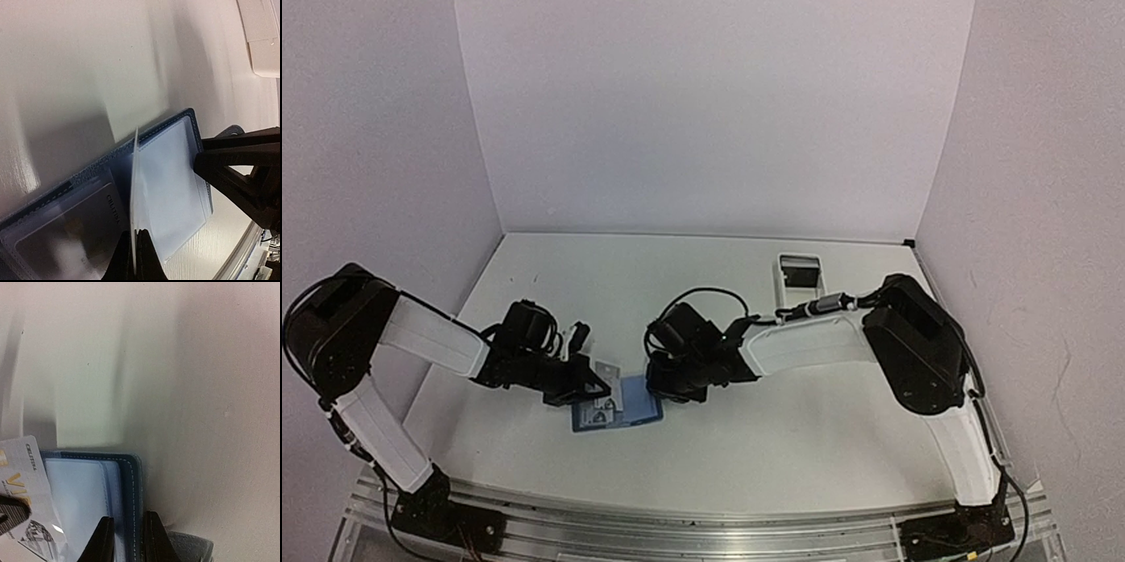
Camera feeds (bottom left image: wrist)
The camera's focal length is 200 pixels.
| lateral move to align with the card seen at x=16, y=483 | 7.2 cm left |
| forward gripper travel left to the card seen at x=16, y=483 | 2.7 cm |
